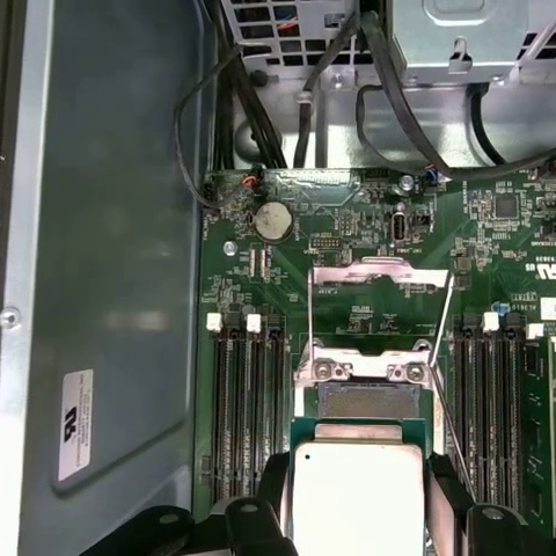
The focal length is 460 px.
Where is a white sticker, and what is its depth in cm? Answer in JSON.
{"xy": [75, 423], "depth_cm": 13.6}
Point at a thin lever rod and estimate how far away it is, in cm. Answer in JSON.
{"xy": [311, 304], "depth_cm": 23.4}
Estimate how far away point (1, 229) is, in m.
0.101
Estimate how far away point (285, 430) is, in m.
0.237
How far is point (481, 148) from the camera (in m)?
0.254
